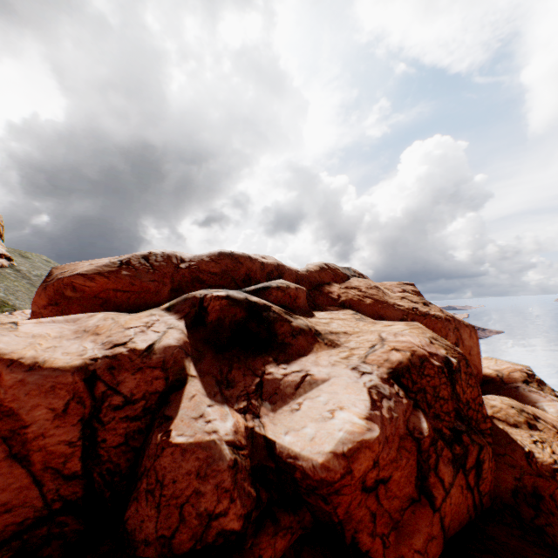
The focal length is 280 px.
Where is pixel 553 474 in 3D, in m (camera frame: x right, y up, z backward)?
(16.28, -11.62, -16.56)

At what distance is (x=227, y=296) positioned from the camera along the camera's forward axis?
1977cm

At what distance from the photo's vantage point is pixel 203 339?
18.5m

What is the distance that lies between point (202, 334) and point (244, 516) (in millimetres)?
10476

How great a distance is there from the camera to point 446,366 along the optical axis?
54.1 ft

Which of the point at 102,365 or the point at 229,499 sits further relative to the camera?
the point at 102,365

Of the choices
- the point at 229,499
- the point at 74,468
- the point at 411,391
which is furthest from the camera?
the point at 411,391

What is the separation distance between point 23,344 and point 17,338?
0.68m

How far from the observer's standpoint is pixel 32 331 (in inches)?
579

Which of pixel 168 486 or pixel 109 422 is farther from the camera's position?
pixel 109 422

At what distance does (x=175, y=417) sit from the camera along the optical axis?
12.9 metres

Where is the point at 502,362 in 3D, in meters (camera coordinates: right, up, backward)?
(31.36, -11.68, -39.12)

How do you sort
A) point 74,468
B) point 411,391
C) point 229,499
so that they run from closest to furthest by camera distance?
point 229,499 < point 74,468 < point 411,391

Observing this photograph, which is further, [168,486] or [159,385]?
[159,385]

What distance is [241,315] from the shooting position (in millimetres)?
19391

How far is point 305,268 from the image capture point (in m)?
32.1

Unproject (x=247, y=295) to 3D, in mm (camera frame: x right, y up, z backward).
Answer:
(-2472, -1253, -21672)

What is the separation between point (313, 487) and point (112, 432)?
30.5 feet

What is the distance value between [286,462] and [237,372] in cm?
568

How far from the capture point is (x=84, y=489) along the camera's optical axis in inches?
487

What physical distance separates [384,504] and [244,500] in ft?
19.3

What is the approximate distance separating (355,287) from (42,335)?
27.5 m

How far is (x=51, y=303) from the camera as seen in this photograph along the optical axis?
891 inches
